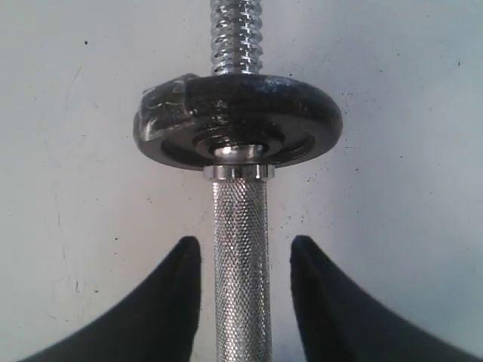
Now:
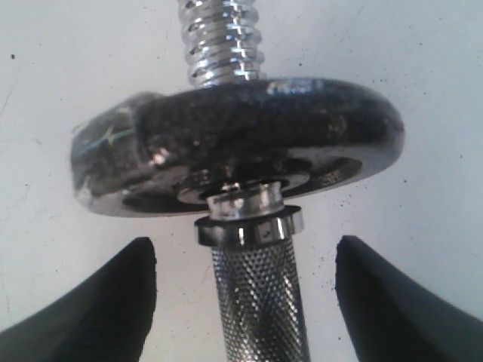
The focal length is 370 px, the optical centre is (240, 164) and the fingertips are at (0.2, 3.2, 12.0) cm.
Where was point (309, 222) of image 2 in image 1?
[283, 190]
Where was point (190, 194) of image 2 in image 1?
[204, 146]
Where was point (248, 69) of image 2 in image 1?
[251, 70]
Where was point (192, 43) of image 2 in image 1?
[217, 50]
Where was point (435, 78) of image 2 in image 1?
[387, 97]
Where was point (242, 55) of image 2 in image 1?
[248, 61]
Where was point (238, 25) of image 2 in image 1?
[248, 42]
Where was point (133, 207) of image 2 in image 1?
[164, 153]
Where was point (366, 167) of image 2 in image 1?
[318, 142]
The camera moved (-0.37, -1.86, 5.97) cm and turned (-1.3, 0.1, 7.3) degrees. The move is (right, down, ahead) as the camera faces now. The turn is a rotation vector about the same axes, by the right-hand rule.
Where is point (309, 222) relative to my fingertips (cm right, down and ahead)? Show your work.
Same point in image 1: (283, 190)
Lens distortion: small
With the camera's turn undone = (283, 190) rotated by (1.3, -0.1, -7.3) degrees = (285, 176)
Shift in y = 176 − 222 = -46 px
Pixels from centre = 176 − 164 = 12 px
Depth = (focal length × move down − pixels from centre × move ahead) ÷ shift = (370 × (-1.86) − 12 × 5.97) ÷ (-46) = (-688.2 − 71.64) ÷ (-46) = -759.84 ÷ (-46) = 16.5 cm
Right of the camera = (x − centre x) × depth ÷ focal length = (309 − 240) × 16.5 ÷ 370 = 3.1 cm
Down from the camera = (y − centre y) × depth ÷ focal length = (222 − 164) × 16.5 ÷ 370 = 2.6 cm
From the fingertips = (right, down, depth) − fingertips = (3.1, 2.6, 16.5) − (0.2, 3.2, 12.0) = (2.9, -0.6, 4.5) cm
Between the fingers? no
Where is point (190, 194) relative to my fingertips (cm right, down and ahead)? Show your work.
Same point in image 1: (204, 146)
Lens distortion: small
With the camera's turn undone = (204, 146) rotated by (1.3, -0.1, -7.3) degrees = (201, 142)
Shift in y = 142 − 194 = -52 px
Pixels from centre = 142 − 164 = -22 px
Depth = (focal length × move down − pixels from centre × move ahead) ÷ shift = (370 × (-1.86) − (-22) × 5.97) ÷ (-52) = (-688.2 − (-131.34)) ÷ (-52) = -556.86 ÷ (-52) = 10.7 cm
Right of the camera = (x − centre x) × depth ÷ focal length = (190 − 240) × 10.7 ÷ 370 = -1.4 cm
Down from the camera = (y − centre y) × depth ÷ focal length = (194 − 164) × 10.7 ÷ 370 = 0.9 cm
From the fingertips = (right, down, depth) − fingertips = (-1.4, 0.9, 10.7) − (0.2, 3.2, 12.0) = (-1.6, -2.3, -1.3) cm
Between the fingers? no
